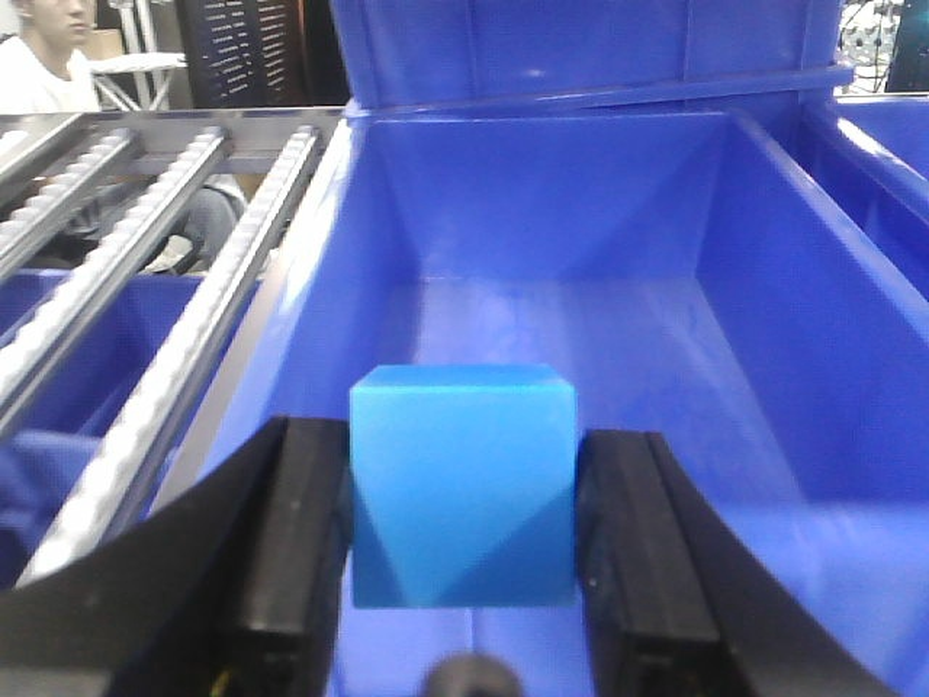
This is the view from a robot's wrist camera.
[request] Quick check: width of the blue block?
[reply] about 3cm
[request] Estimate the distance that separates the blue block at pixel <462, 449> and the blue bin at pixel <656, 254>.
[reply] about 63cm
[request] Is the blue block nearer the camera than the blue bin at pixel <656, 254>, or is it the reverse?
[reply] the blue block
